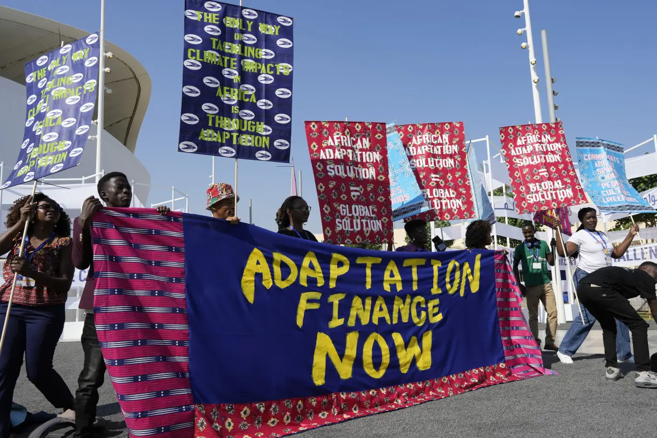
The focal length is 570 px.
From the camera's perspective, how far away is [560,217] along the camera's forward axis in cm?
1099

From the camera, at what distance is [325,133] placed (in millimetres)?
7109

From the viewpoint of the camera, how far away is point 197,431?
350 cm

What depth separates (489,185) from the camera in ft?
42.5

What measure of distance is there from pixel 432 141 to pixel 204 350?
555 cm

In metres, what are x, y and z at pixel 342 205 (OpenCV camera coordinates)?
(0.17, -0.17, 6.99)

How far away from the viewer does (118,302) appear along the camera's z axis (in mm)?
3404

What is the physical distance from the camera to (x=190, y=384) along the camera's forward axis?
355 centimetres

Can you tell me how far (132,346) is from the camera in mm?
3371

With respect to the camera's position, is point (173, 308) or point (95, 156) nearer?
point (173, 308)

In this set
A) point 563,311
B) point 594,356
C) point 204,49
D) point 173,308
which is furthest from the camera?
point 563,311

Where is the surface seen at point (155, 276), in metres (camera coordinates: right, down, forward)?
(-1.09, 0.36, 3.60)

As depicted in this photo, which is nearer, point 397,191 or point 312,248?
point 312,248

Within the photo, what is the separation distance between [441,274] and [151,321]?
3011 mm

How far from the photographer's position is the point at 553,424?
3941 mm

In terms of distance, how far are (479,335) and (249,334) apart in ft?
9.17

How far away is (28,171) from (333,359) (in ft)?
9.05

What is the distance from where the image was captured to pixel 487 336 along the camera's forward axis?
19.2 feet

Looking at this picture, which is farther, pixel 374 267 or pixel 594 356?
pixel 594 356

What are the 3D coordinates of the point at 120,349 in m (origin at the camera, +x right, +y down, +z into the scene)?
(-1.21, 0.76, 3.32)

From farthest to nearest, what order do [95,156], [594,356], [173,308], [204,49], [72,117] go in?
[95,156] > [594,356] > [204,49] > [72,117] > [173,308]

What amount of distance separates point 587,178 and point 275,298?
7800 mm

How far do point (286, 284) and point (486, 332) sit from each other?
262cm
